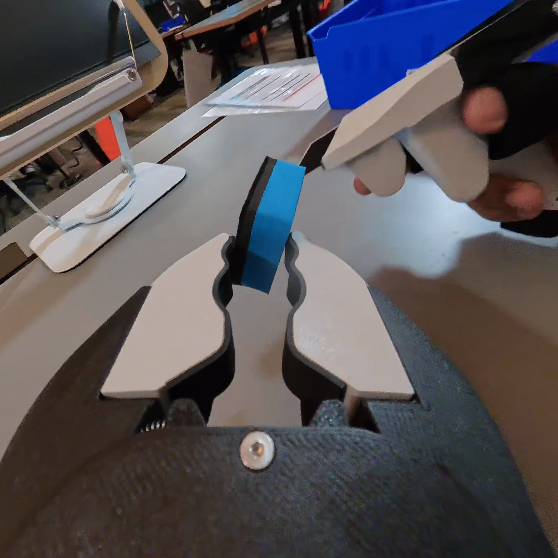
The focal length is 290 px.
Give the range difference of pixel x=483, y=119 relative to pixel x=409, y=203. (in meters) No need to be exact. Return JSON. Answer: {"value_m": -0.14}
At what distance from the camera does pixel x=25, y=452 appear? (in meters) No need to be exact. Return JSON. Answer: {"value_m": 0.05}
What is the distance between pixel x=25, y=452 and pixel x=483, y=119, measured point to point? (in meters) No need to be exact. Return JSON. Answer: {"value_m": 0.17}
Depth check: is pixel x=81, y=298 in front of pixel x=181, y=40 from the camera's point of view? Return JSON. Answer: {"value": true}
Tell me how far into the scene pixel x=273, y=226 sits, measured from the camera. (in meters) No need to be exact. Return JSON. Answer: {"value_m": 0.11}
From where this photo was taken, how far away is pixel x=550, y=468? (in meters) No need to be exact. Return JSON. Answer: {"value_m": 0.14}
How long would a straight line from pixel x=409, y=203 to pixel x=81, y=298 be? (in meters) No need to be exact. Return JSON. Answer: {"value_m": 0.34}
